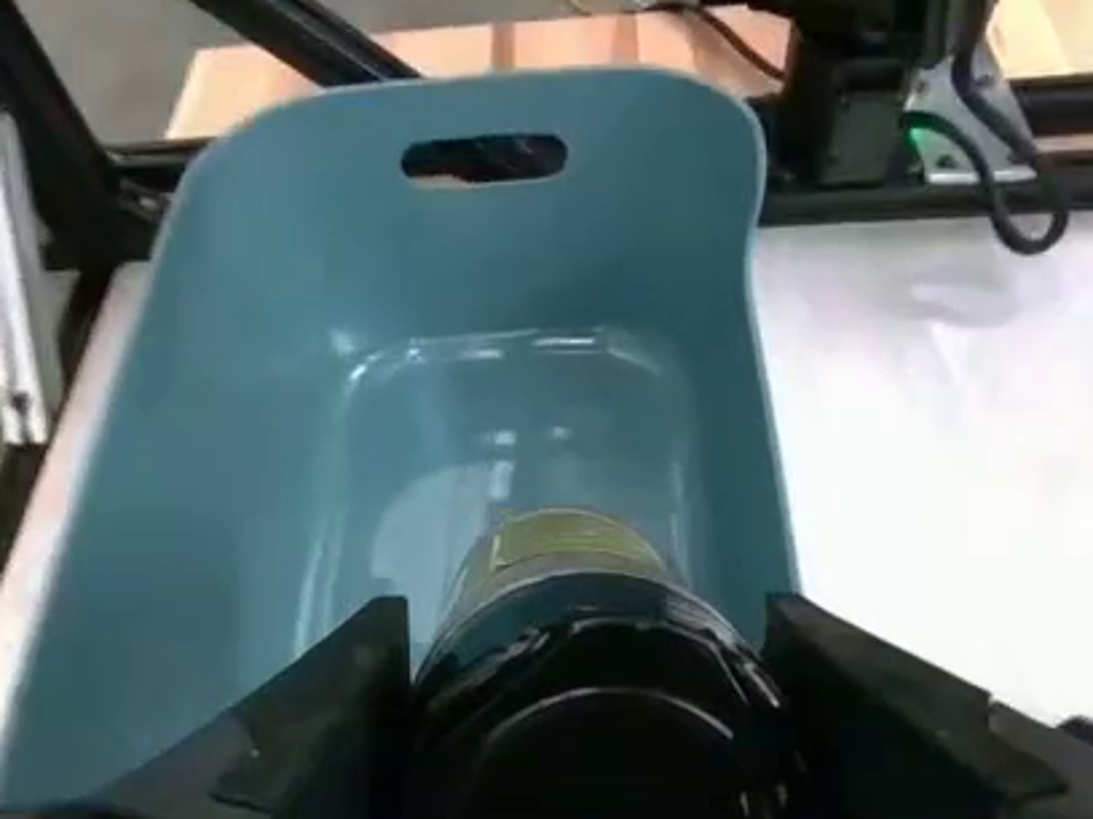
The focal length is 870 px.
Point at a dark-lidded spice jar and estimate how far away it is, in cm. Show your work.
Location: (582, 764)
Opposite edges: (411, 736), (786, 736)
Size in the image = 786 − 411 = 375 px
Real size ≈ 3.5 cm
Depth = focal length × real size ÷ size in the image = 870 × 3.5 ÷ 375 = 8.1 cm
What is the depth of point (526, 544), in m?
0.115
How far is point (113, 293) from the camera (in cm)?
43.8
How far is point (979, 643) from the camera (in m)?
0.295
